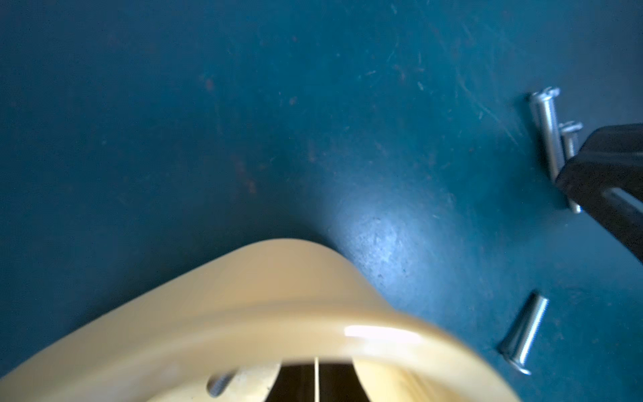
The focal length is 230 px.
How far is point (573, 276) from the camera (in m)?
0.115
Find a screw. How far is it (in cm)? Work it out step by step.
Location: (521, 337)
Opposite edges: (513, 367), (532, 293)
Apparent span = √((532 − 513)² + (367 − 293)²) = 76 px
Actual span ≈ 3.8 cm
Depth = focal length × actual span / apparent span = 230 × 3.8 / 76 = 11.5 cm
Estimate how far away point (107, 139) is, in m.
0.076
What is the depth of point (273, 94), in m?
0.081
